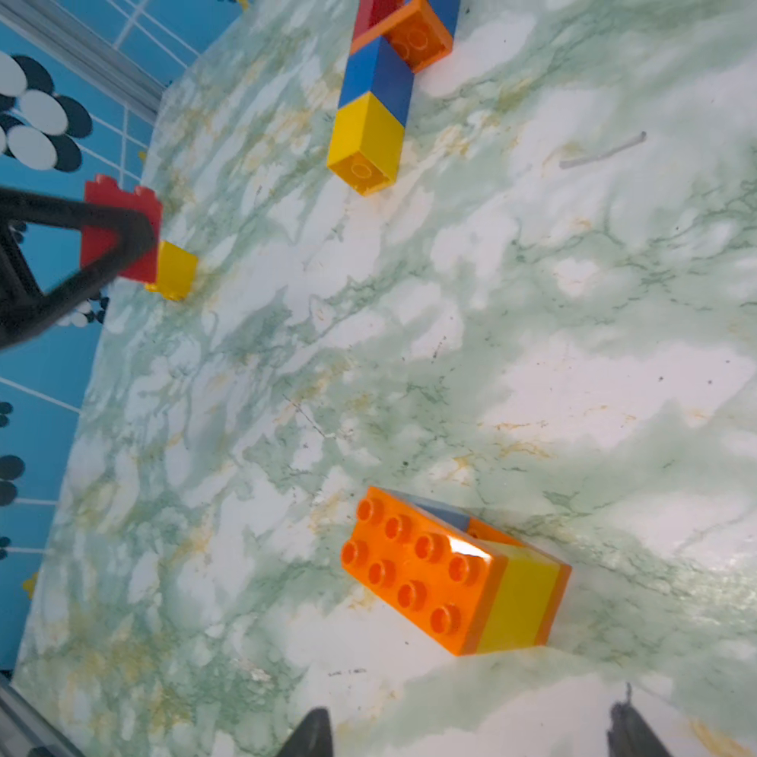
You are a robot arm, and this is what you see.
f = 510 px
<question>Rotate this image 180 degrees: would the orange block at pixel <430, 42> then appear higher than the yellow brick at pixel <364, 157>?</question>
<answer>No.</answer>
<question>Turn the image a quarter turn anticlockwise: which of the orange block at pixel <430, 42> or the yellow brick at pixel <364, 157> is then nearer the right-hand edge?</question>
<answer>The yellow brick.</answer>
